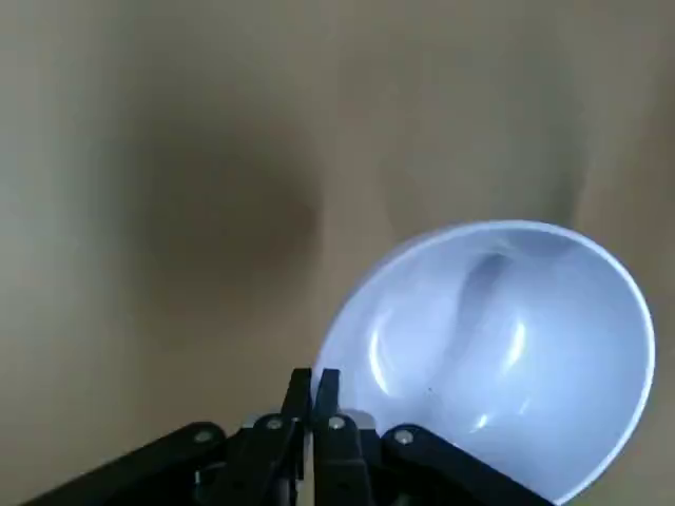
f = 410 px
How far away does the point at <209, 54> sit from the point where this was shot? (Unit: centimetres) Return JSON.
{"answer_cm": 23}

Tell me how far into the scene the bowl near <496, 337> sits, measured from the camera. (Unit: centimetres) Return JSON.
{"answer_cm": 19}

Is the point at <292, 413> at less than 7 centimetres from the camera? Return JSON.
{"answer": false}

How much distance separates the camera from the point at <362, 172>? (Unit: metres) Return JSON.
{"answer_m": 0.27}

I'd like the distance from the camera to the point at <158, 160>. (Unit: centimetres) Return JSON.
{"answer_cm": 24}

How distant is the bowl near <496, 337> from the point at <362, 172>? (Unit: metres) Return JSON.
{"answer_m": 0.14}

